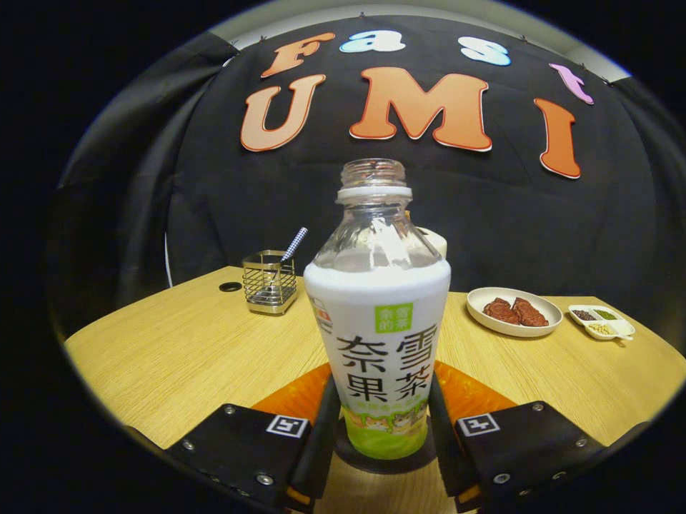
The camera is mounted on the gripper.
[request] distance from camera to the spot at (x=515, y=396) in mm? No need to be exact. Don't use digits.
[reply] One hundred thirty-six millimetres.
[request] Compared to the spot at (x=514, y=302), how much farther from the lens is the spot at (x=296, y=102) in mm? No need to be exact. Don't use digits.
[reply] One hundred ninety-three millimetres.
[request] Checking: how far is the spot at (x=499, y=137) from my camera right now in mm? No need to be exact. Don't use digits.
[reply] Three hundred ninety-eight millimetres.
[request] Of the spot at (x=516, y=348) and the spot at (x=409, y=303), which is a longer way from the camera?
[reply] The spot at (x=516, y=348).
[request] Distance of the spot at (x=290, y=249) from the lens in mm? No need to be exact. Don't use digits.
[reply] Four hundred sixteen millimetres.
[request] How distant is the spot at (x=514, y=302) from the spot at (x=296, y=102) in mm? No need to be exact. Don't use digits.
[reply] Seven hundred sixty-eight millimetres.
